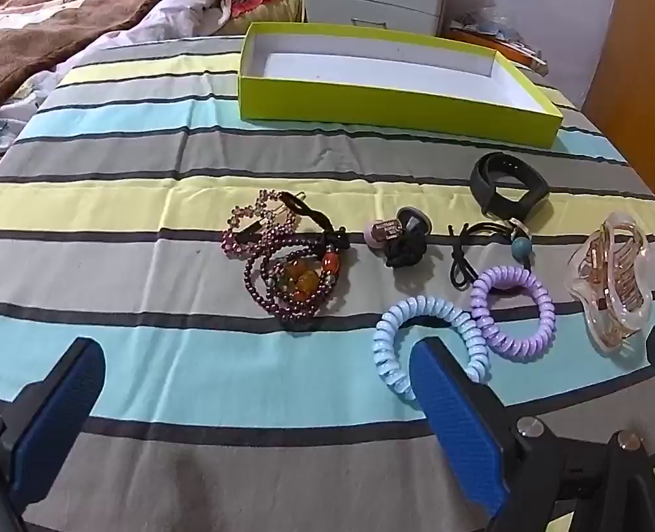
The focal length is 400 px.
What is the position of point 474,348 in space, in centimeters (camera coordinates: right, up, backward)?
(6.6, -3.7, -16.7)

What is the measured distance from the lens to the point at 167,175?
22.2 cm

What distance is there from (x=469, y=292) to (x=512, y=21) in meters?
1.41

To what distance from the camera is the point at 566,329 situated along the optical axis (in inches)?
7.38

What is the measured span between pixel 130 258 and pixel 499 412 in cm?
17.2

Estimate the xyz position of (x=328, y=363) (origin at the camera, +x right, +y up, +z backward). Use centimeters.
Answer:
(0.1, -4.0, -16.2)

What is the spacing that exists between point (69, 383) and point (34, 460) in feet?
0.08

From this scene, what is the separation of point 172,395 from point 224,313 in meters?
0.04

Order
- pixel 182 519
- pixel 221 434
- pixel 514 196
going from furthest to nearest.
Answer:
pixel 514 196 → pixel 221 434 → pixel 182 519

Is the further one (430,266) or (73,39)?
(73,39)

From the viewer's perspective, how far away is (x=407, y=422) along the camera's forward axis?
149 millimetres

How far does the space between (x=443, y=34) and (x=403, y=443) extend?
1.31 metres

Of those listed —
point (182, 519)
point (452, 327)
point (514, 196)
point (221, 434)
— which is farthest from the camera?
point (514, 196)

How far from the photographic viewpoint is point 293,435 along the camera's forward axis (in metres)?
0.14

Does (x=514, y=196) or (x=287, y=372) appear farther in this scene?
(x=514, y=196)

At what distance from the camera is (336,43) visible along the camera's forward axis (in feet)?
1.18

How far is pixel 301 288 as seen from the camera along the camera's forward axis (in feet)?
0.58

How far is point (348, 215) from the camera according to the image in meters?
0.22

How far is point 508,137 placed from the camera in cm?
29.6

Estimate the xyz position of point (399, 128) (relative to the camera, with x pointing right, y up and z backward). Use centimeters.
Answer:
(5.7, 10.1, -28.6)

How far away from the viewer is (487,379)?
165 mm

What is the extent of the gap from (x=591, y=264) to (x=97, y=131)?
0.35m
